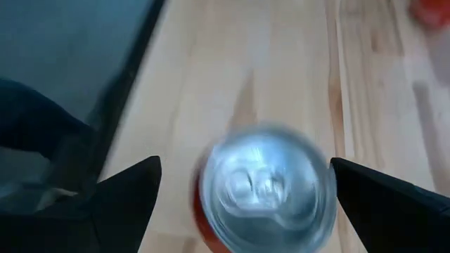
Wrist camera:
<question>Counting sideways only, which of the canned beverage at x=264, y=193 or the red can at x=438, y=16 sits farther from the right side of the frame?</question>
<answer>the canned beverage</answer>
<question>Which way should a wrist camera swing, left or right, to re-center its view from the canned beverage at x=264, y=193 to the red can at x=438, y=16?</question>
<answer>right</answer>
